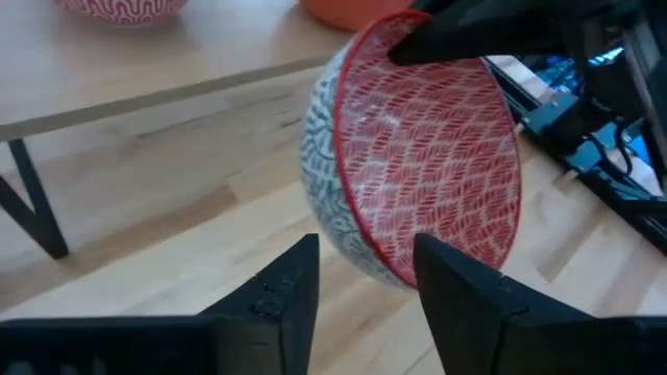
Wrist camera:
> Please report the distance between the lens and pixel (469,303).
A. 13.4cm
B. 3.7cm
C. 7.0cm
C.
> Which one is farther, camera-wise: pixel (430,247) or pixel (70,193)?
A. pixel (70,193)
B. pixel (430,247)
A.
> If you stretched a string from pixel (472,330) straight to pixel (430,247), how long would it be?
A. 1.6cm
B. 2.7cm
B.
> 60cm — is pixel (32,184) closer than that to the camera?
A. Yes
B. No
A.
> For this image, determine the depth of pixel (361,178).
A. 11.4cm
B. 16.9cm
C. 7.6cm
D. 5.1cm
B.
> Under 20cm from the camera, pixel (147,244)?
A. No
B. Yes
A.
> Estimate the distance between the camera and pixel (472,330).
A. 11.9cm
B. 6.9cm
B.
